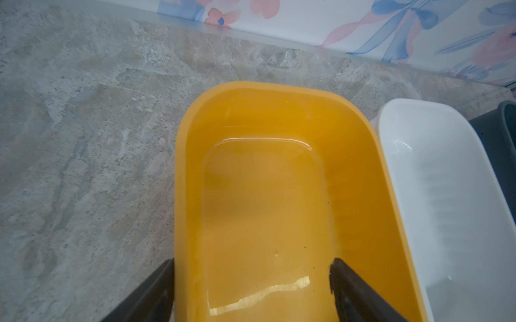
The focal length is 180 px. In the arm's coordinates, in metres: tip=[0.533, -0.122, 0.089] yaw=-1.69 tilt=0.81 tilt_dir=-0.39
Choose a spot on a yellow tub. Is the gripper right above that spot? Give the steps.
Yellow tub: pixel (285, 201)
Going straight down, the gripper lands at: (230, 252)
Offset right in the image ≈ 0.054 m
Offset up in the image ≈ 0.042 m
Image right, in the arm's axes = (cos(yaw), sin(yaw)) = (cos(-1.69), sin(-1.69)) = (-0.119, -0.993)
Image up, in the arm's axes = (-sin(yaw), cos(yaw)) = (0.993, -0.119)
Move = offset right · image right + offset up · image up = 0.054 · (-0.119, -0.993) + 0.042 · (0.993, -0.119) = (0.035, -0.059) m
Target = tip + move = (0.533, -0.122) + (0.035, -0.059) = (0.568, -0.181) m
Distance to move = √(0.035² + (-0.059)²) = 0.069 m
Lined up (within 0.02 m)? 0.069 ≥ 0.02, so no
